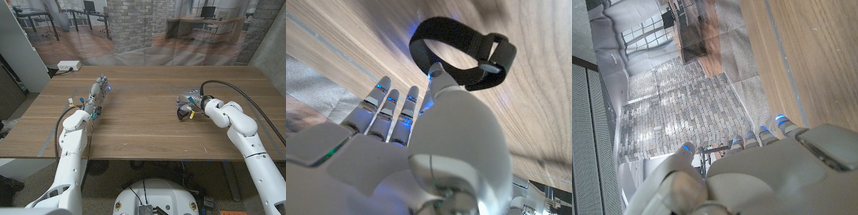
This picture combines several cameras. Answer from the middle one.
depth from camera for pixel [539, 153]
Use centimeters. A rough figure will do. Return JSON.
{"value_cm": 34}
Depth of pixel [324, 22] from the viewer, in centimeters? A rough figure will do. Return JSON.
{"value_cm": 20}
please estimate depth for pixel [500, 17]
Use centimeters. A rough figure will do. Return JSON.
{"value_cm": 12}
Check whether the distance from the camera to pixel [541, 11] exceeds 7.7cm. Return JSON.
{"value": true}
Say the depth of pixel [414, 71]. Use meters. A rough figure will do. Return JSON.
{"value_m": 0.23}
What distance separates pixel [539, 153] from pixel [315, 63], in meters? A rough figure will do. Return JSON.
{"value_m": 0.64}
